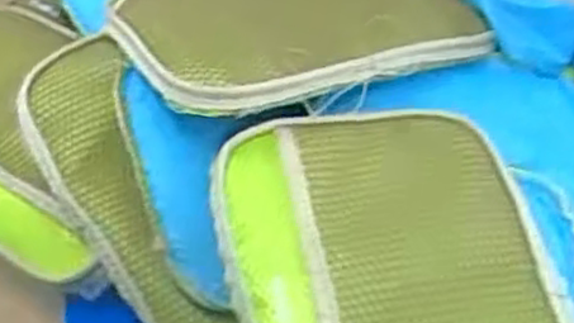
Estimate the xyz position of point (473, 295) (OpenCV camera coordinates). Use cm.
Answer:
(7.8, 5.6, 39.6)

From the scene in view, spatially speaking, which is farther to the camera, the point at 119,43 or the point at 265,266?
the point at 119,43

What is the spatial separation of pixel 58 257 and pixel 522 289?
0.21 m

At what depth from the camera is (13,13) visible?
1.793 feet

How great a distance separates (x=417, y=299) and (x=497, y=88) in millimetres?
132

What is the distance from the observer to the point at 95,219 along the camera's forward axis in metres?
0.42

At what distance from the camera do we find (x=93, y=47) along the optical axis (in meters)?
0.45

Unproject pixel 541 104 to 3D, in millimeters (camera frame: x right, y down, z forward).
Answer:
(126, -29, 465)

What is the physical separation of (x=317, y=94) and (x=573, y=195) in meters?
0.13

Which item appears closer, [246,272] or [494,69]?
[246,272]

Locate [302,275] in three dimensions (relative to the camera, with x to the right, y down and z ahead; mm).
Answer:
(6, 46, 375)

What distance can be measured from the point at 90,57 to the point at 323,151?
0.13m

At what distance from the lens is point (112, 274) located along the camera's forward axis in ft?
1.37

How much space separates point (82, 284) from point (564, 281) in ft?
0.72

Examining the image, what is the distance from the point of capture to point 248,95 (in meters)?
0.40

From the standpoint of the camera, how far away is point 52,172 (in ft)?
1.39

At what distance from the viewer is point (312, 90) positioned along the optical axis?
41.7cm

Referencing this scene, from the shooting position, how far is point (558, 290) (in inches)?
15.93

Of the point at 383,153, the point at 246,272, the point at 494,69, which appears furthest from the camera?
the point at 494,69

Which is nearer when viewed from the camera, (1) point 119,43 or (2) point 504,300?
(2) point 504,300

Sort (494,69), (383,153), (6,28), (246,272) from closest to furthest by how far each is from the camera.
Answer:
(246,272), (383,153), (494,69), (6,28)

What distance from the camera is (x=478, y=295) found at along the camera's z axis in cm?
39.6

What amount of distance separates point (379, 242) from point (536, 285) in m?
0.07
